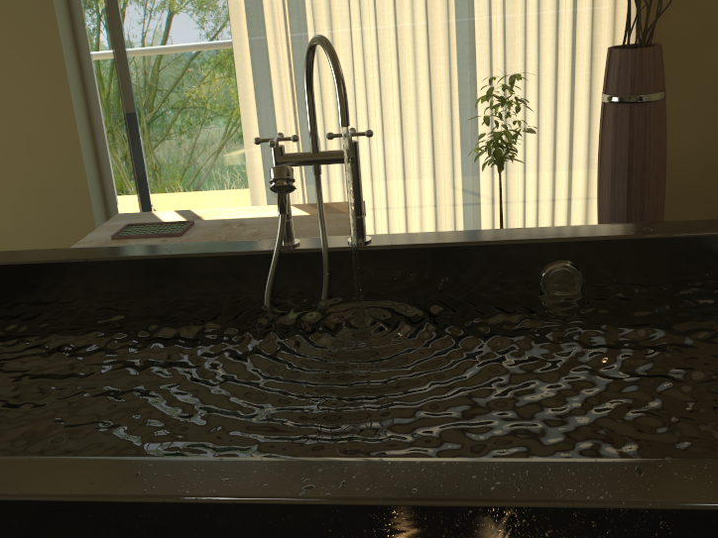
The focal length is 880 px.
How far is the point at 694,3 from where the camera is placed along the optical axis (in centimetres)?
375

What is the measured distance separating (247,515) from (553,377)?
0.68 meters

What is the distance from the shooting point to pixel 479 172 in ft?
13.3

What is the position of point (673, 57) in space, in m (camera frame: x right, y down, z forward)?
(1.33, -0.90, 3.83)

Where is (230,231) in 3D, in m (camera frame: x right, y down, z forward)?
(-0.51, -0.15, 3.46)

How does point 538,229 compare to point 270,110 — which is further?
point 270,110

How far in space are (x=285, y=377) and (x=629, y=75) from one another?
80.9 inches

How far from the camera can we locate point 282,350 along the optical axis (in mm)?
1706

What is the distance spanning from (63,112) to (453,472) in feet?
12.1

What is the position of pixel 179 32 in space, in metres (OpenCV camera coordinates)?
(-0.86, -1.14, 4.21)

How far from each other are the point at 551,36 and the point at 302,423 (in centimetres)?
286

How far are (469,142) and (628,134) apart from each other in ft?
3.17

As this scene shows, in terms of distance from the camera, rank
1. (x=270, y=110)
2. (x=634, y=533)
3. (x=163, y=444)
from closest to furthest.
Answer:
1. (x=634, y=533)
2. (x=163, y=444)
3. (x=270, y=110)

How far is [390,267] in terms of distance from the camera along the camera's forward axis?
1939 mm

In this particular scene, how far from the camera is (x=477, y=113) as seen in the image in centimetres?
396

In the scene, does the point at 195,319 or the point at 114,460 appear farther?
the point at 195,319

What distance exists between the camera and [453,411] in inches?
56.2

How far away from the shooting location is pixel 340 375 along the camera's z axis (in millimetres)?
1575

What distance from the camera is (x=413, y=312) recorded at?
6.08 feet

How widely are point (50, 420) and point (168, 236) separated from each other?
200 centimetres

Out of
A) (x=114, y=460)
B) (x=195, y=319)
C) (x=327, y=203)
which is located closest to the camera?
(x=114, y=460)

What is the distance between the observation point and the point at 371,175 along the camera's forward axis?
412 centimetres
